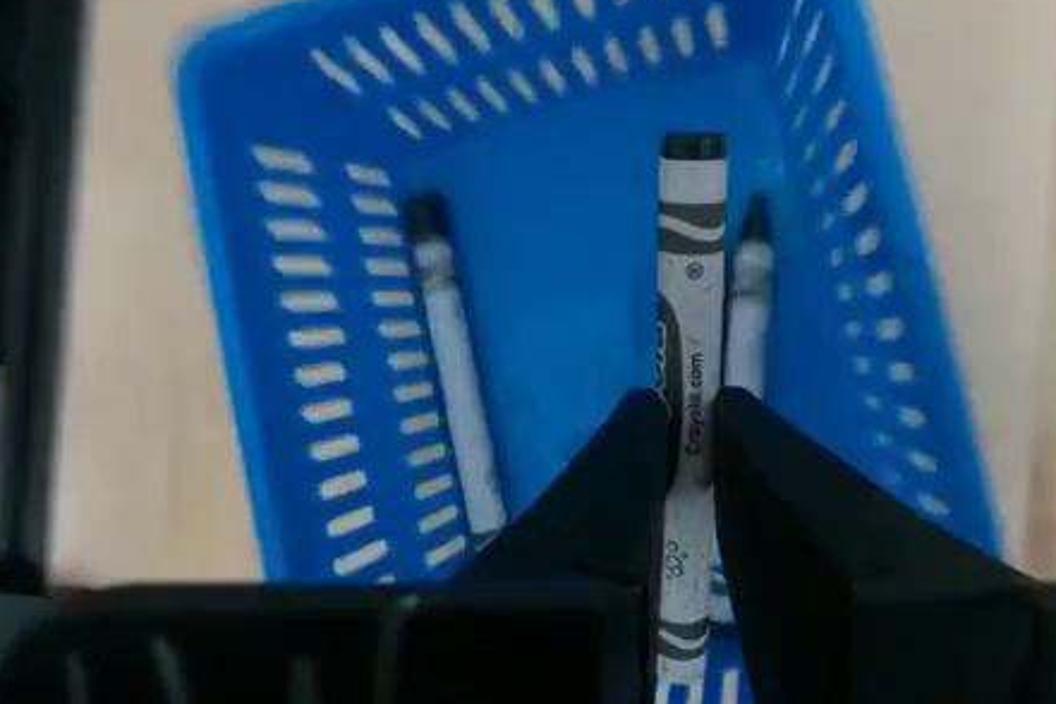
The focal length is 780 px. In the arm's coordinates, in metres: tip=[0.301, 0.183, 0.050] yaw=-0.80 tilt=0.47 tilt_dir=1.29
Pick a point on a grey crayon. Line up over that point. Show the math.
Grey crayon: at (688, 305)
Spot straight below the gripper: (742, 384)
Gap right in the image ≈ 0.000 m
Gap up in the image ≈ 0.016 m
Image right, in the arm's axes = (cos(yaw), sin(yaw)) = (cos(-0.80), sin(-0.80)) = (0.697, -0.717)
Image up, in the arm's axes = (-sin(yaw), cos(yaw)) = (0.717, 0.697)
Move = gap right × image right + gap up × image up = 0.000 × (0.697, -0.717) + 0.016 × (0.717, 0.697) = (0.011, 0.011) m
New position = tip + move = (0.301, 0.183) + (0.011, 0.011) = (0.312, 0.194) m
Distance to move = √(0.011² + 0.011²) = 0.016 m
Lined up before the move (within 0.02 m)? 0.016 < 0.02, so yes
